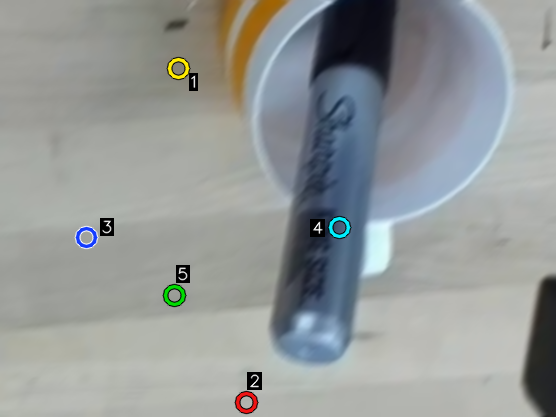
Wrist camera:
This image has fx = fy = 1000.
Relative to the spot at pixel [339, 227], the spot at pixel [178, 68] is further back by 8.5cm.
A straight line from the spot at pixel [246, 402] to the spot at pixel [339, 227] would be 17.1cm long.
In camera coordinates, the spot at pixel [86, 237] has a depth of 37.5cm.
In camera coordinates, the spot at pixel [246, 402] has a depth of 42.1cm.
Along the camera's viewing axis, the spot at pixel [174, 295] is 39.3cm out.
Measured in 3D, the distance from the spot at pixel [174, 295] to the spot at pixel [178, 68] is 9.2cm.
